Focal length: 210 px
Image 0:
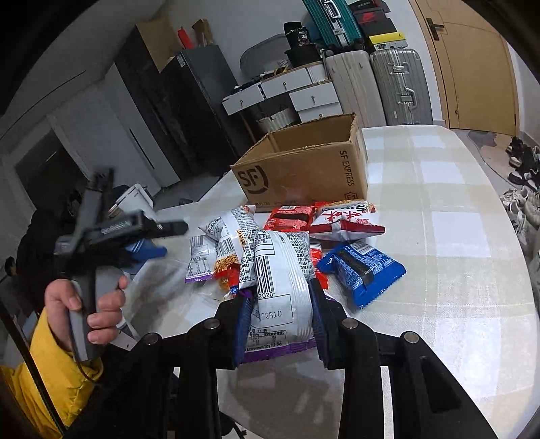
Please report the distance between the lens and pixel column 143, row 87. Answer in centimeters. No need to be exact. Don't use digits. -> one hundred ninety-three centimetres
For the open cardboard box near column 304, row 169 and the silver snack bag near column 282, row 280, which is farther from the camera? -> the open cardboard box
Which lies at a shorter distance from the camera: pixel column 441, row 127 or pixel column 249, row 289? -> pixel column 249, row 289
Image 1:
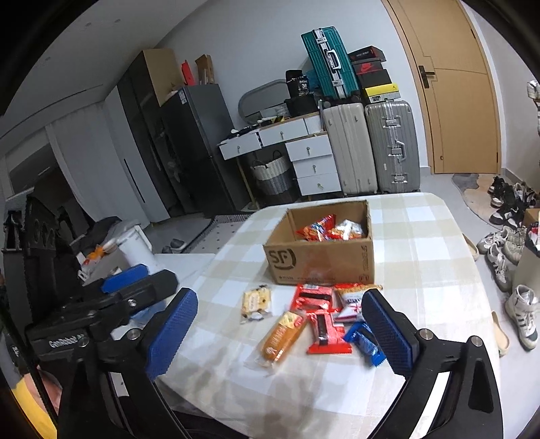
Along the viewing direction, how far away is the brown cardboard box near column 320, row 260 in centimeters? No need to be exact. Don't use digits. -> thirty-eight centimetres
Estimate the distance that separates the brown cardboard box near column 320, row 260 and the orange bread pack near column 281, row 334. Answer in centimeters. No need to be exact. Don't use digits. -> fifteen centimetres
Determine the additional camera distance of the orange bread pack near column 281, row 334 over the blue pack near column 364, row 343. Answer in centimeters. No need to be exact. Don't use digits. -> six centimetres
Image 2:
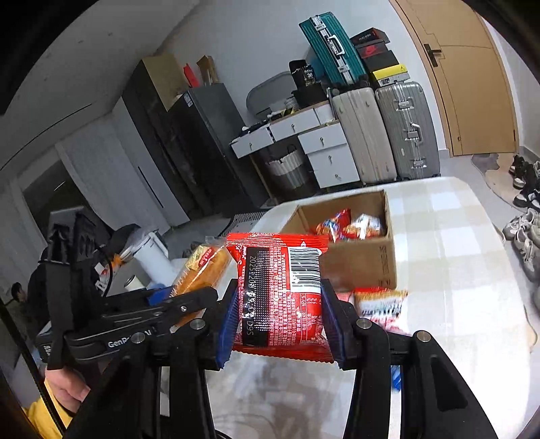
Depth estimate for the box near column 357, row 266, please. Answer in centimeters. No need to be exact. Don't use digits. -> thirty-one centimetres
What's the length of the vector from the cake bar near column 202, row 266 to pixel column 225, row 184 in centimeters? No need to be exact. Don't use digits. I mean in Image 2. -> two hundred thirty-six centimetres
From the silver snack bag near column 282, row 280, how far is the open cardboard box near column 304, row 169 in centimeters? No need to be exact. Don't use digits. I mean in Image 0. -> twenty-two centimetres
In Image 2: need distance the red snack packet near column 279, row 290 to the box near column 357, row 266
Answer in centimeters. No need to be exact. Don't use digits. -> twenty-four centimetres
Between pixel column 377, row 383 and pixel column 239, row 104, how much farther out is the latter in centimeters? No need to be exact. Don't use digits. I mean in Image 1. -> one hundred ninety-six centimetres
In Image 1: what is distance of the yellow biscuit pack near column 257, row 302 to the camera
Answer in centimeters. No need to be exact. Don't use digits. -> forty-three centimetres
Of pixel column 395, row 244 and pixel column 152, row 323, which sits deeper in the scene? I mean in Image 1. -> pixel column 395, row 244
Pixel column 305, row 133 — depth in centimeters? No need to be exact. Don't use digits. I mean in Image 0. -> forty-one centimetres
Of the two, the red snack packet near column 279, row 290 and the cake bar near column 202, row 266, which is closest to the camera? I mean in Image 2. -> the red snack packet
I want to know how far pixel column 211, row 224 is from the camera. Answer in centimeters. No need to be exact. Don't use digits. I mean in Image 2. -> two hundred eighty centimetres
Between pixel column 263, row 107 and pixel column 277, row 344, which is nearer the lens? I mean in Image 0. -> pixel column 277, row 344
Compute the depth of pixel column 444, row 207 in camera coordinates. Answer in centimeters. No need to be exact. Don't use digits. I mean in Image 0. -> twenty-four centimetres
